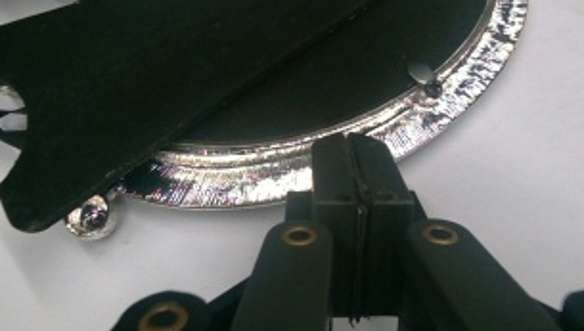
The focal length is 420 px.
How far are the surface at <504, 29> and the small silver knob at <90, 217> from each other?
about 4.8 inches
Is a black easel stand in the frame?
yes
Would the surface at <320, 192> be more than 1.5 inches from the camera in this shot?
yes
